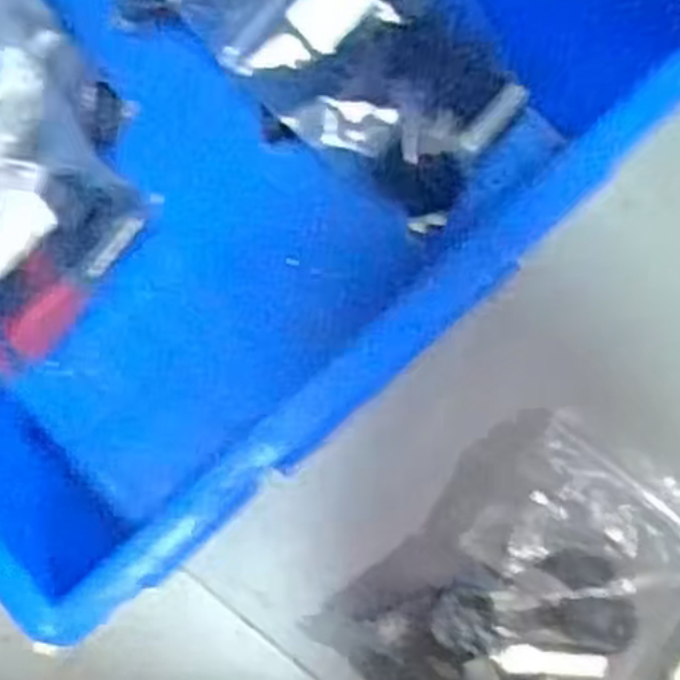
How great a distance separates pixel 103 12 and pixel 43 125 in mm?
68

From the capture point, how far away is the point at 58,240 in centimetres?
42.4

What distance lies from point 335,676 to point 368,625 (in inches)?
1.12

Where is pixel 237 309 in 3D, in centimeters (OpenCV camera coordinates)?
(-4.9, -1.4, 48.3)

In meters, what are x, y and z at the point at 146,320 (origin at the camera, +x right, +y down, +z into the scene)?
(-0.091, -0.009, 0.472)

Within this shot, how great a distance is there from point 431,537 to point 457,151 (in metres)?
0.167

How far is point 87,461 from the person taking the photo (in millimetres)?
463

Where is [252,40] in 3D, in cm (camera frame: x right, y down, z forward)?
(-3.4, -11.3, 39.8)

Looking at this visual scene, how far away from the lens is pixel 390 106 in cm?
43.9

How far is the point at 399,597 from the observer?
1.452ft

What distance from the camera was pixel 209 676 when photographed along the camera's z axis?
0.452m

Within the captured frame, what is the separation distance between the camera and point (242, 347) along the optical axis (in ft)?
1.593

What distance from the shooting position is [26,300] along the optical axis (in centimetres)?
42.6

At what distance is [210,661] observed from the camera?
45.3 centimetres

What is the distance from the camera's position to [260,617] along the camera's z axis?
456 mm

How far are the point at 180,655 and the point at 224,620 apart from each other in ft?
0.085
